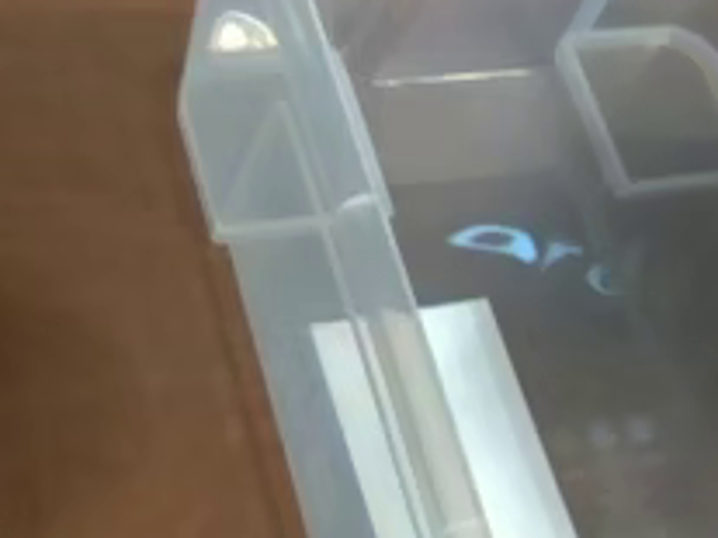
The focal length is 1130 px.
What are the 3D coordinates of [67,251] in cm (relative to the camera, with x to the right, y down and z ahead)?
(-10.5, -0.7, 39.7)

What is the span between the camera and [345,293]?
289 millimetres

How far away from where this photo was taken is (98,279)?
1.299 ft

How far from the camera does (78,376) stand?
375mm

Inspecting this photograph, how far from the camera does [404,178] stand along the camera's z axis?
0.458 m

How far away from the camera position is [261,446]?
386 mm

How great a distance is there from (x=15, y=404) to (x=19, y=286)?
4.5cm

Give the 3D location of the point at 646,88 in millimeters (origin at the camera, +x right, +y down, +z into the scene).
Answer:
(116, -74, 522)

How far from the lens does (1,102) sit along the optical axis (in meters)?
0.418

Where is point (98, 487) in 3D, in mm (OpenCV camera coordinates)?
(-85, 71, 359)

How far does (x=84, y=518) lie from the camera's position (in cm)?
35.2

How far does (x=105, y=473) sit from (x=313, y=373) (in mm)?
80

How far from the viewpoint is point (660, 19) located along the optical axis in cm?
51.4

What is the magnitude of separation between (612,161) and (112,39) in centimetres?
20.8

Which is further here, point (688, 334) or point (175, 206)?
point (688, 334)

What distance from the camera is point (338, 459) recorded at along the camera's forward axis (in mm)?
340

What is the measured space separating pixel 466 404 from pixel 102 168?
0.521 feet

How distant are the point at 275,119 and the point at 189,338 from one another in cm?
10.6

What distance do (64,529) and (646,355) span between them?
0.761 feet
